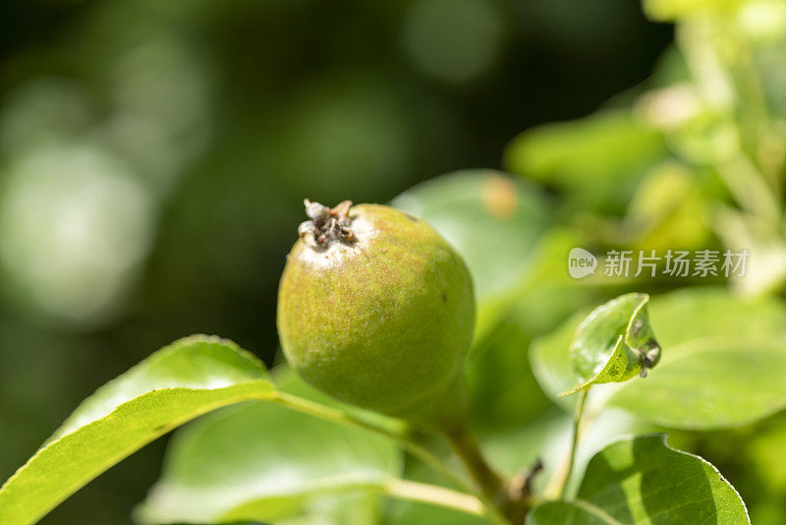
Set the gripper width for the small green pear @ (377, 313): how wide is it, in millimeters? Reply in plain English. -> The small green pear @ (377, 313) has a width of 34 millimeters.
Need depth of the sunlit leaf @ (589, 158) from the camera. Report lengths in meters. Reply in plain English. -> The z-distance from the camera to the sunlit leaf @ (589, 158) is 0.292 meters.
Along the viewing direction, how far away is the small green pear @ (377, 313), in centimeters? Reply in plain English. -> The estimated depth of the small green pear @ (377, 313) from the camera is 16.1 centimeters.
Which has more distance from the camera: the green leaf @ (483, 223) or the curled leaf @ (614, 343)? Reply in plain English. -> Of the curled leaf @ (614, 343) and the green leaf @ (483, 223), the one sitting further away is the green leaf.
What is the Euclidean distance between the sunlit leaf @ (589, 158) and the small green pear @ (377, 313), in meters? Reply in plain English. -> Going straight from the sunlit leaf @ (589, 158) to the small green pear @ (377, 313) covers 0.143 meters.
